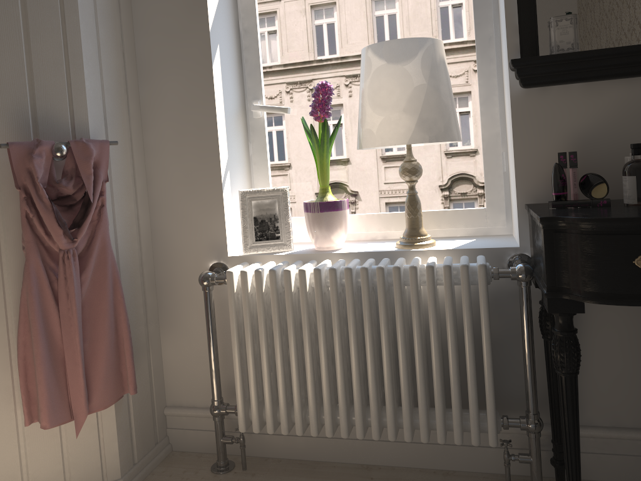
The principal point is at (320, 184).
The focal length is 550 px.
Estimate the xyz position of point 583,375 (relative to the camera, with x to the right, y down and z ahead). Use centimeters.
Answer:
(77, 56, 163)

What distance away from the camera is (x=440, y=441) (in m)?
1.58

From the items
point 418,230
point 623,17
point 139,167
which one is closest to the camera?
point 623,17

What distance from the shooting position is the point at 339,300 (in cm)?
165

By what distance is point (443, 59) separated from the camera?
1.72 metres

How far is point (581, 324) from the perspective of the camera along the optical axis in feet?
5.31

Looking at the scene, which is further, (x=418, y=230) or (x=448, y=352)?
(x=418, y=230)

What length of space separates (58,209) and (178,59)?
64 centimetres

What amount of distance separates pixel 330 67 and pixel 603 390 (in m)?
1.36

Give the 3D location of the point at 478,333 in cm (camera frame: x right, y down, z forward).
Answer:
(49, 46, 170)

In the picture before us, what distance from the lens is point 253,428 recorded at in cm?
173

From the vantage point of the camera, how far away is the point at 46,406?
1529mm

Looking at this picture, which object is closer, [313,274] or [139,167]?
[313,274]

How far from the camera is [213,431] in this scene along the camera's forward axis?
194 cm

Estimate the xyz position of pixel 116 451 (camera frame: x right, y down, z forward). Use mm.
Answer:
(-634, 831, 1719)

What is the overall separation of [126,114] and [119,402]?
0.94 metres

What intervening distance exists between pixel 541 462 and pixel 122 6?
1943mm

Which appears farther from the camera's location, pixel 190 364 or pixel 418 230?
pixel 190 364

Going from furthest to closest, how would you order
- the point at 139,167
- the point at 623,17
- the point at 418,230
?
1. the point at 139,167
2. the point at 418,230
3. the point at 623,17

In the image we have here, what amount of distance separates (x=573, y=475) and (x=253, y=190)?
1.24 meters

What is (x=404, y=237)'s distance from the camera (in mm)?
1795

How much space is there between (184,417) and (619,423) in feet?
4.62

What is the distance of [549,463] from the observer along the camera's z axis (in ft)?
5.42
